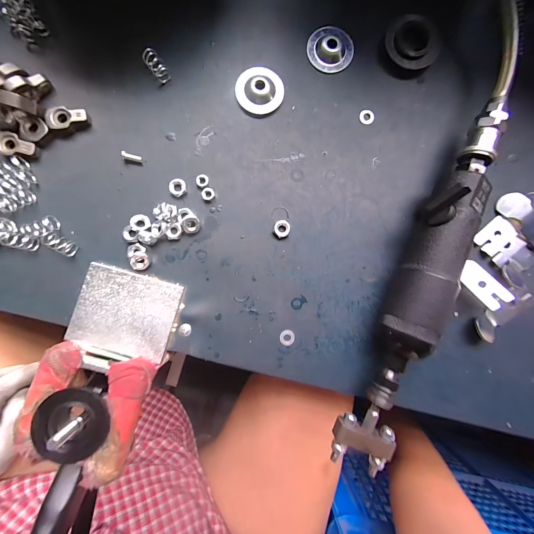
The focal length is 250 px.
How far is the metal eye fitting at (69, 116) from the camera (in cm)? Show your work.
Edges: (45, 121), (86, 112)
Real span across the view ~ 3.3 cm
Span in pixels = sqrt((86 - 45)**2 + (121 - 112)**2) = 42 px
Distance from the camera = focal length * real span / span in pixels = 250 * 3.3 / 42 = 19.6 cm
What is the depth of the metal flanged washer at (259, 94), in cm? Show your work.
Edges: (234, 91), (284, 91)
Real span across the view ~ 4.1 cm
Span in pixels = 284 - 234 = 50 px
Distance from the camera = focal length * real span / span in pixels = 250 * 4.1 / 50 = 20.5 cm
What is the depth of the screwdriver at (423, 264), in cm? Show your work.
Edges: (503, 97), (358, 451)
Real span across the view ~ 29.2 cm
Span in pixels = sqrt((503 - 358)**2 + (451 - 97)**2) = 383 px
Distance from the camera = focal length * real span / span in pixels = 250 * 29.2 / 383 = 19.1 cm
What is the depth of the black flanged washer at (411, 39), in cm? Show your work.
Edges: (412, 14), (412, 71)
Real span across the view ~ 4.8 cm
Span in pixels = 71 - 14 = 57 px
Distance from the camera = focal length * real span / span in pixels = 250 * 4.8 / 57 = 21.1 cm
